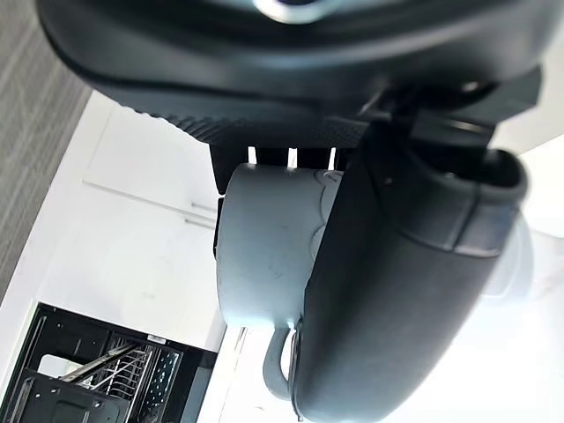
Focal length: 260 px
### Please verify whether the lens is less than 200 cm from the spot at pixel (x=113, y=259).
yes

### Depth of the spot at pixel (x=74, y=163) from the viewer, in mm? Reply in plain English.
The spot at pixel (x=74, y=163) appears at a camera distance of 934 mm.

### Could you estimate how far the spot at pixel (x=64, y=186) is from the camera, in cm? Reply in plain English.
The spot at pixel (x=64, y=186) is at a depth of 92.0 cm.

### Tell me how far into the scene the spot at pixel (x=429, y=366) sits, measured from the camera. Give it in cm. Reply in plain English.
Relative to the camera, the spot at pixel (x=429, y=366) sits at a depth of 6.0 cm.

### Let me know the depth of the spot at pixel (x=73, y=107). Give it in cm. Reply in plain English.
The spot at pixel (x=73, y=107) sits 92.2 cm from the camera.

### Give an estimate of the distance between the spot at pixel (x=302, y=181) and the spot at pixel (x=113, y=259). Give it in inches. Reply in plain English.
Measured point to point, the spot at pixel (x=302, y=181) and the spot at pixel (x=113, y=259) are 40.1 in apart.

